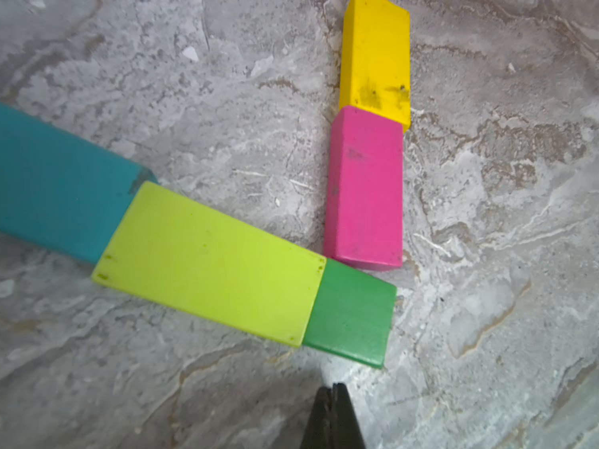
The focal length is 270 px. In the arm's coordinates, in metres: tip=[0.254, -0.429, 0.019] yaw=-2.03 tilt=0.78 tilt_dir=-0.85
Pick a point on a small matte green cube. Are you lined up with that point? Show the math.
Small matte green cube: pixel (349, 321)
Spot straight below the gripper: (328, 393)
Offset right in the image: about 0.001 m
Offset up in the image: about 0.024 m
Image right, in the arm's axes = (cos(yaw), sin(yaw)) = (cos(-2.03), sin(-2.03)) = (-0.443, -0.896)
Image up, in the arm's axes = (-sin(yaw), cos(yaw)) = (0.896, -0.443)
Move = offset right * image right + offset up * image up = 0.001 * (-0.443, -0.896) + 0.024 * (0.896, -0.443) = (0.021, -0.012) m
New position = tip + move = (0.254, -0.429) + (0.021, -0.012) = (0.275, -0.441) m
Length of the move = sqrt(0.021^2 + (-0.012)^2) = 0.024 m
Lined up (within 0.02 m)? 0.024 >= 0.02, so no
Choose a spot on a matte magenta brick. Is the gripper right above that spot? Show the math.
Matte magenta brick: pixel (363, 190)
Spot straight below the gripper: (328, 393)
Offset right in the image: about 0.008 m
Offset up in the image: about 0.070 m
Image right, in the arm's axes = (cos(yaw), sin(yaw)) = (cos(-2.03), sin(-2.03)) = (-0.443, -0.896)
Image up, in the arm's axes = (-sin(yaw), cos(yaw)) = (0.896, -0.443)
Move = offset right * image right + offset up * image up = 0.008 * (-0.443, -0.896) + 0.070 * (0.896, -0.443) = (0.059, -0.038) m
New position = tip + move = (0.254, -0.429) + (0.059, -0.038) = (0.313, -0.467) m
Length of the move = sqrt(0.059^2 + (-0.038)^2) = 0.070 m
Lined up (within 0.02 m)? 0.070 >= 0.02, so no
